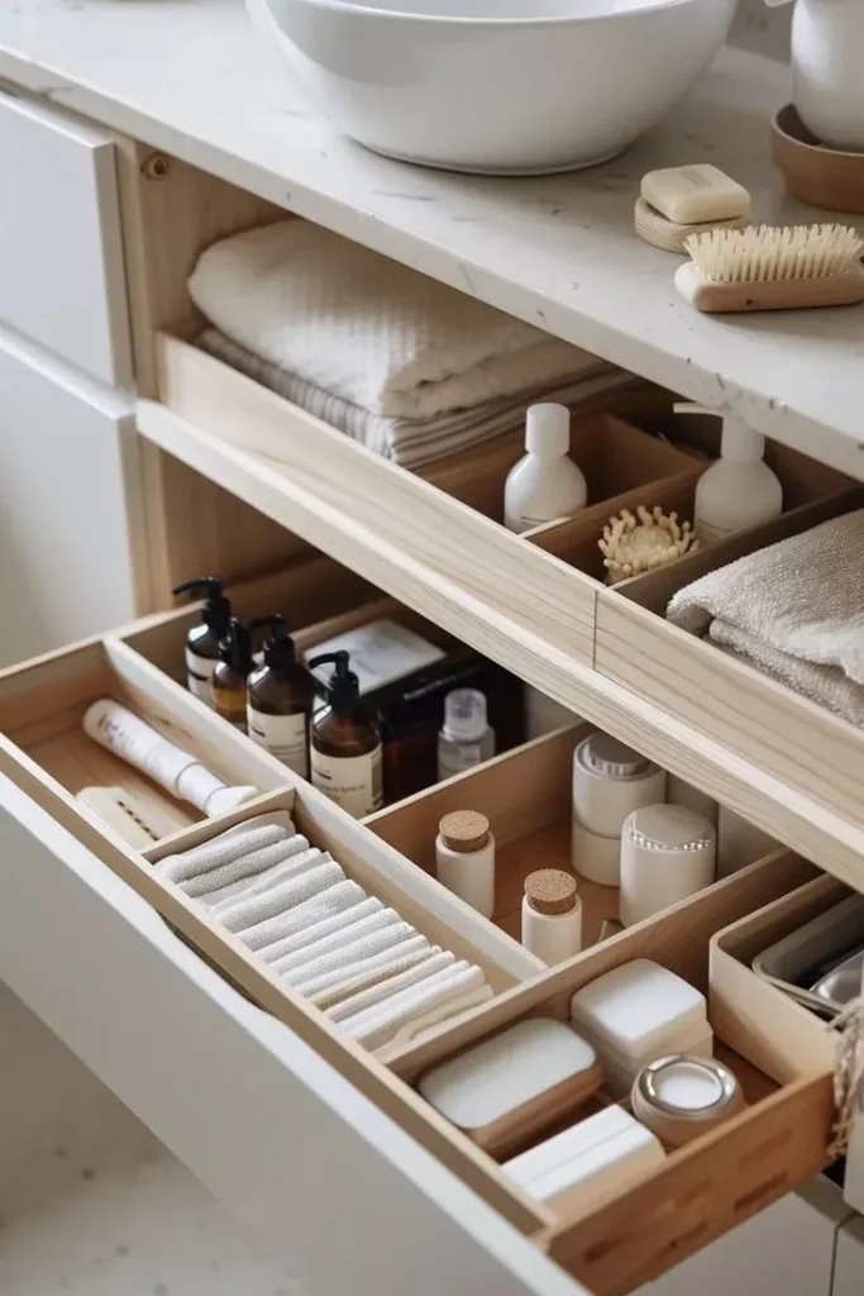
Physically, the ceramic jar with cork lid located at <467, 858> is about 0.09 meters in length.
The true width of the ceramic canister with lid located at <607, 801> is 0.07 meters.
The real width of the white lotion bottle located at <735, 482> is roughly 0.06 meters.
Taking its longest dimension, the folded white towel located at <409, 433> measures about 0.34 meters.
